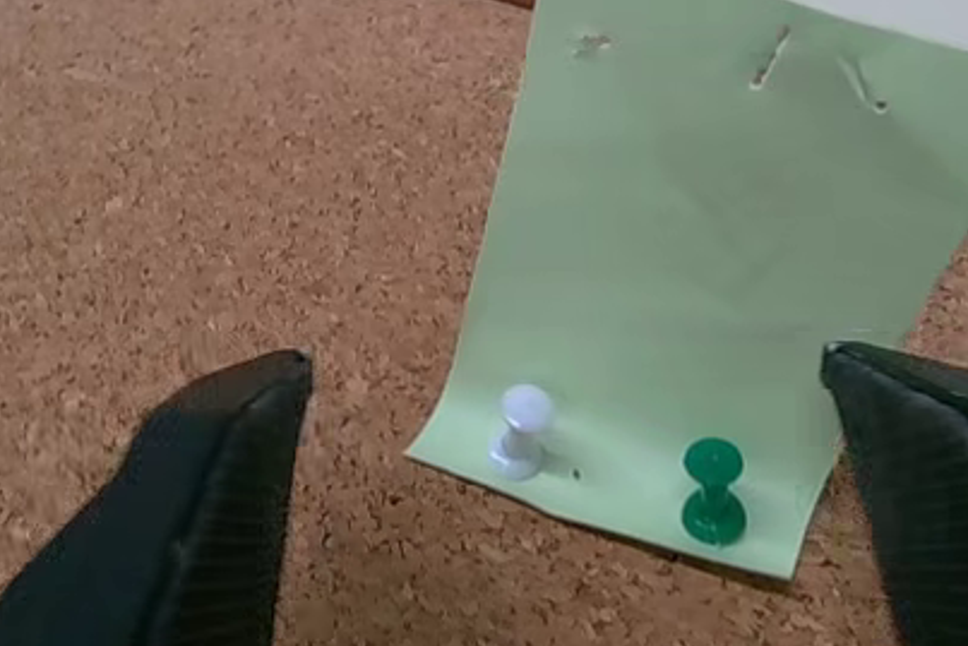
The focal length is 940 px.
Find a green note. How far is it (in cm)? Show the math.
Position in the image: (726, 296)
Edges: (632, 539), (798, 4)
Size in the image = √((798 − 632)² + (539 − 4)²) = 560 px
Real size ≈ 6.6 cm
Distance = focal length × real size ÷ size in the image = 940 × 6.6 ÷ 560 = 11.1 cm
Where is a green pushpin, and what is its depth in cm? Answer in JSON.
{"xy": [716, 491], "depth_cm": 11.3}
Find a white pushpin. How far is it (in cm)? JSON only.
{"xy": [522, 426], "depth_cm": 11.7}
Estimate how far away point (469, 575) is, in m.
0.11
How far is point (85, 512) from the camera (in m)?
0.07
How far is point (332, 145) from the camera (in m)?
0.18
